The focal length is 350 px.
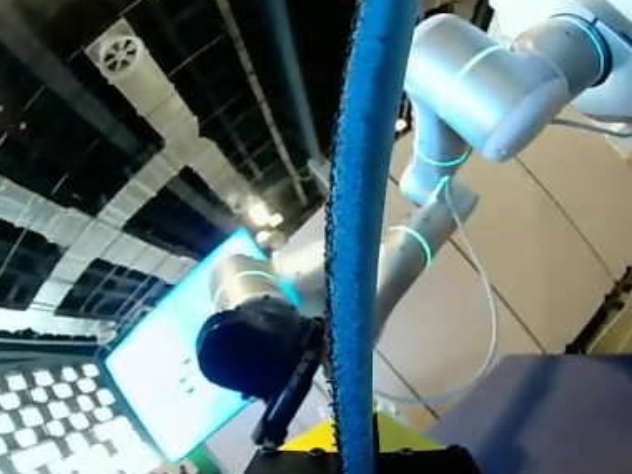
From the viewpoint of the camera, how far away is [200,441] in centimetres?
137.1

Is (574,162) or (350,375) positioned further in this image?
(574,162)

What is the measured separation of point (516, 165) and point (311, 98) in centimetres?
447.1

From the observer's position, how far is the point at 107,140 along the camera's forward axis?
488.4 centimetres

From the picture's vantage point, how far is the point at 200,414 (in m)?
1.41

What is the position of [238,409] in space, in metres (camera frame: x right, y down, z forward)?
(-0.369, 0.761, 1.420)

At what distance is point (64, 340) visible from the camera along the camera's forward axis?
5.92m

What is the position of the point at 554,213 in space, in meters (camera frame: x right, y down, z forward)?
(1.641, -0.209, 2.041)

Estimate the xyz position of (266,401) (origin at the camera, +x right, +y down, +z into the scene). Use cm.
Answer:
(-4.9, 15.0, 29.8)

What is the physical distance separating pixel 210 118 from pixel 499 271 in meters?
4.91

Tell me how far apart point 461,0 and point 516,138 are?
7663mm

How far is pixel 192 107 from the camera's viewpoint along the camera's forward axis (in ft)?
16.95

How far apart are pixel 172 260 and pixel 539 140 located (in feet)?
21.46

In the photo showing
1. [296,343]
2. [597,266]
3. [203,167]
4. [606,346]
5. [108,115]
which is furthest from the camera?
[203,167]

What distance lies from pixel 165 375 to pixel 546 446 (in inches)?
61.60

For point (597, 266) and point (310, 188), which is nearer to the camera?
point (597, 266)

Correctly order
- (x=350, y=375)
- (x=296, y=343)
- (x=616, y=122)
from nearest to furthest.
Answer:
1. (x=350, y=375)
2. (x=296, y=343)
3. (x=616, y=122)

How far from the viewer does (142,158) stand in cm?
512.3

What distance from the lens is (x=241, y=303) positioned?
1.223ft

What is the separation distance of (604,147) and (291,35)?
4631mm

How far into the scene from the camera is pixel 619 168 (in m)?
1.97

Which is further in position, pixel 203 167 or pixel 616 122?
pixel 203 167

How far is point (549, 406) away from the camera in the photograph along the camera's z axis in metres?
0.48
